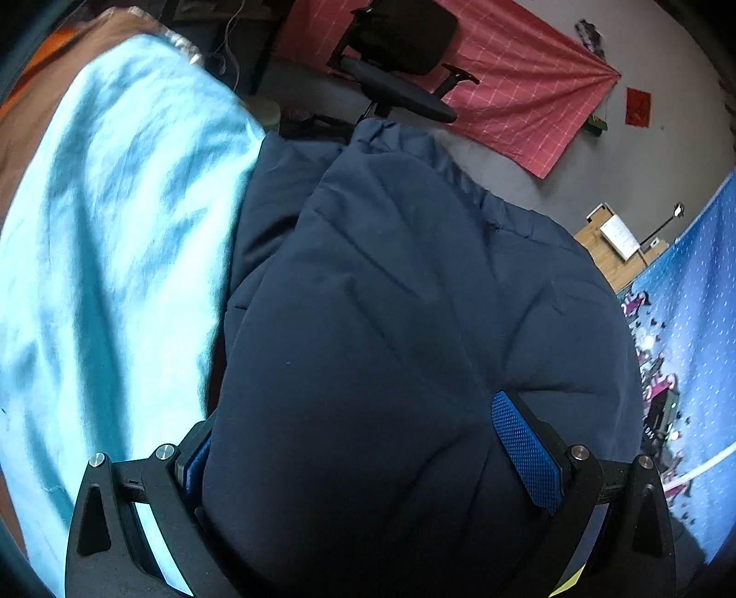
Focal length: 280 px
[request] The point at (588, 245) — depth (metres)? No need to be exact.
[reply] 1.1 m
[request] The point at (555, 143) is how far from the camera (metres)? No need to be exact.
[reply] 1.3 m
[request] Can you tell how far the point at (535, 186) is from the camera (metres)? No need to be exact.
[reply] 1.6 m
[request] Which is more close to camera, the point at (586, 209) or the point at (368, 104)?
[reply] the point at (368, 104)
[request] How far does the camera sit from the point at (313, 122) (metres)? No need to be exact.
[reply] 1.2 m
